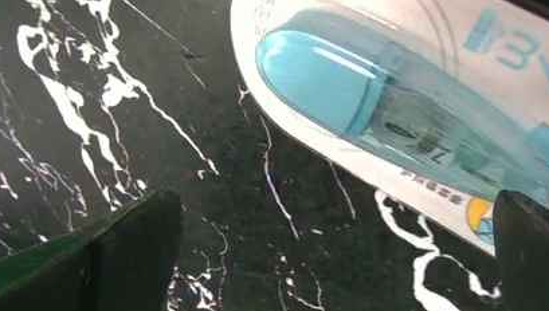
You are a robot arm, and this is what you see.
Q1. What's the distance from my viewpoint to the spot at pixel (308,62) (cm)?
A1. Approximately 15.2 cm.

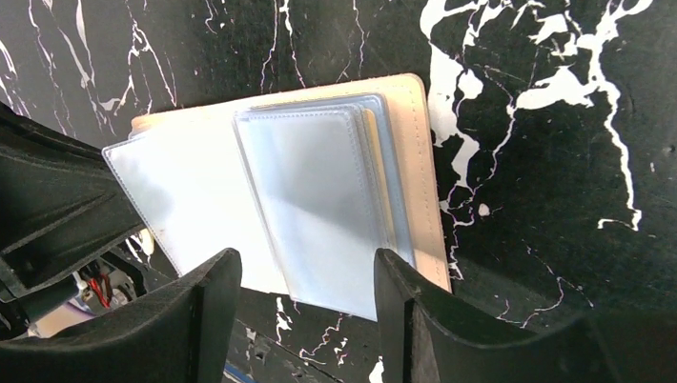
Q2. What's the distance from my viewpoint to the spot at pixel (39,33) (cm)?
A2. Approximately 23.8 cm.

